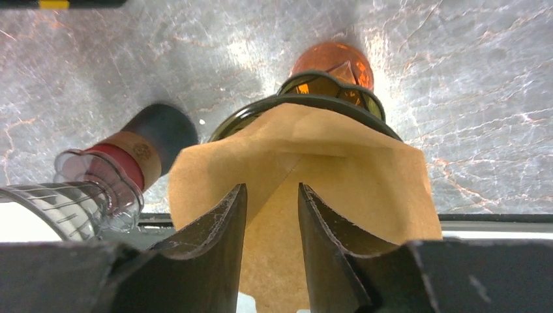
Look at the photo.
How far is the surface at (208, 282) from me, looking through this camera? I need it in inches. approximately 2.5in
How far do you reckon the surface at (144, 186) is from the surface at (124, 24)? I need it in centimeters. approximately 19.5cm
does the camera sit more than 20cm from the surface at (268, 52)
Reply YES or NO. YES
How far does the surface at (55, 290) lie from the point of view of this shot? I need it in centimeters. approximately 3.1cm
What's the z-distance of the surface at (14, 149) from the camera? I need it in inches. approximately 18.8in
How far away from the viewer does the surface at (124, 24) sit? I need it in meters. approximately 0.328m
